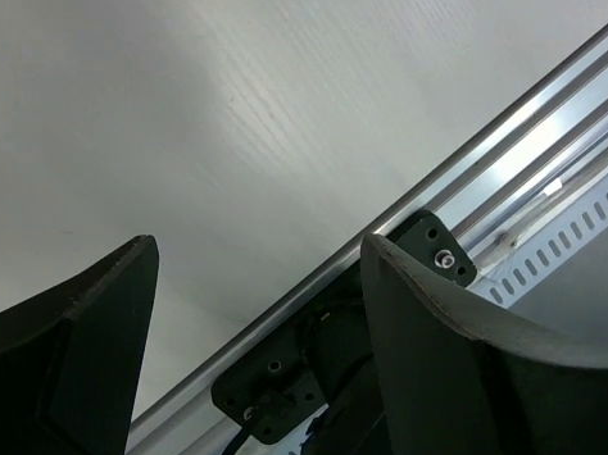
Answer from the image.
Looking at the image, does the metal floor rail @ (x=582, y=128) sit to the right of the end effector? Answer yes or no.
yes
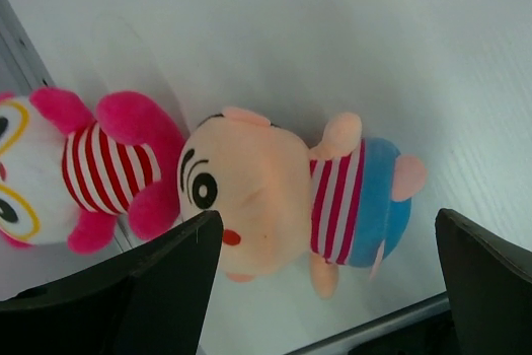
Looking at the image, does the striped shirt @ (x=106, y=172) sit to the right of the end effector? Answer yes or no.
no
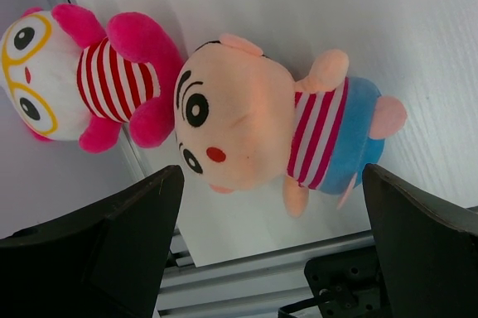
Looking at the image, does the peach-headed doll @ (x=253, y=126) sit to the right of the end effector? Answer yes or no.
no
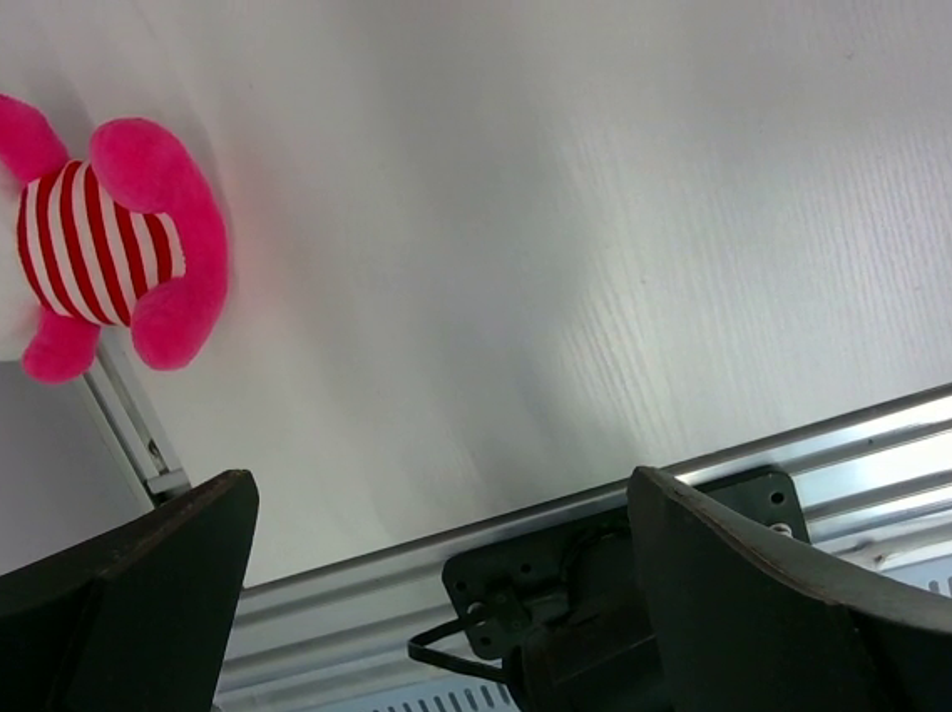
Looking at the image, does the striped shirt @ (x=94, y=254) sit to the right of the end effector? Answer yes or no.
no
